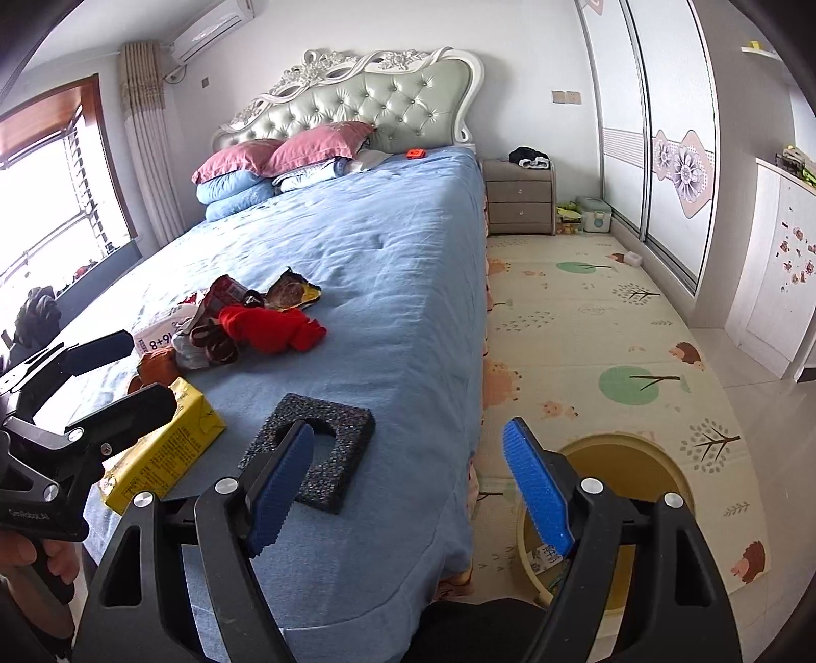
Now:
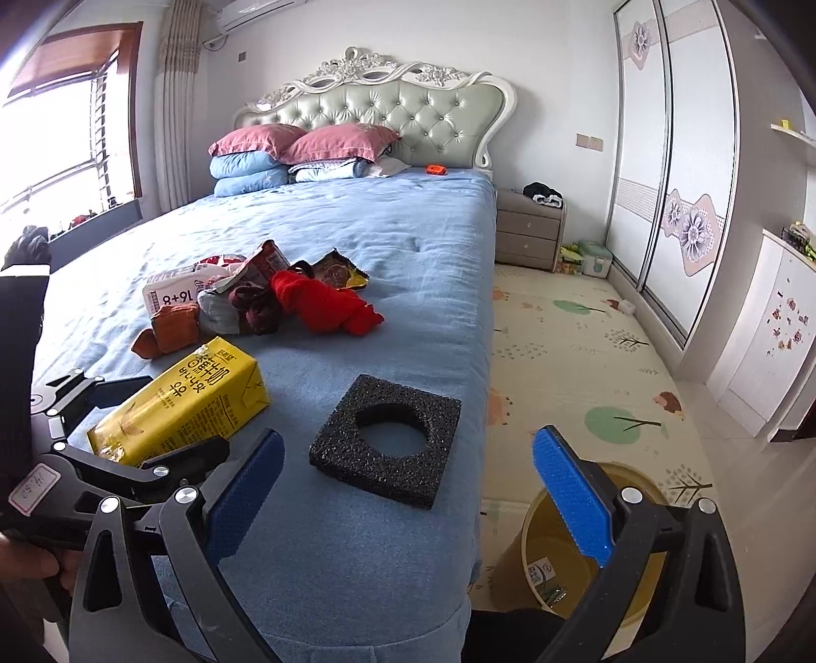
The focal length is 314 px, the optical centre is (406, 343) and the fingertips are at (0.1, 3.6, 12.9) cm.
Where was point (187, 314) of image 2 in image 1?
[164, 357]
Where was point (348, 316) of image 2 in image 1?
[290, 336]
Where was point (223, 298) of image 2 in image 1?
[191, 338]
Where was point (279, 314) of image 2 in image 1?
[233, 345]
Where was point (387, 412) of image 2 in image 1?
[307, 426]
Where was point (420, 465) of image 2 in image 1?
[320, 475]
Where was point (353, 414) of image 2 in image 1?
[273, 432]
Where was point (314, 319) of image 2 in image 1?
[261, 344]
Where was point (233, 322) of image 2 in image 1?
[201, 357]
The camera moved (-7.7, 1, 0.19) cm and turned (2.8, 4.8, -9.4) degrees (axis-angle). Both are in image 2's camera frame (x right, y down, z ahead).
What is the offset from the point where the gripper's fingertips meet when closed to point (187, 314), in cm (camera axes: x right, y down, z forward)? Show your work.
In image 1: (164, 357)
Lens distortion: too large to triangulate
Estimated depth: about 23.0 cm
Right of the camera: about -19.5 cm
Down from the camera: about -2.6 cm
From the fingertips = (right, down, depth) - fingertips = (-19.5, -2.6, 23.0) - (0.1, 3.6, 12.9) = (-19.6, -6.2, 10.1) cm
Between the fingers? no
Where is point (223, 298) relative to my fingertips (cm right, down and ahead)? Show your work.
In image 1: (191, 338)
Lens distortion: too large to triangulate
Estimated depth: about 25.5 cm
Right of the camera: about -17.0 cm
Down from the camera: about -4.1 cm
From the fingertips = (right, down, depth) - fingertips = (-17.0, -4.1, 25.5) - (0.1, 3.6, 12.9) = (-17.1, -7.7, 12.6) cm
Between the fingers? no
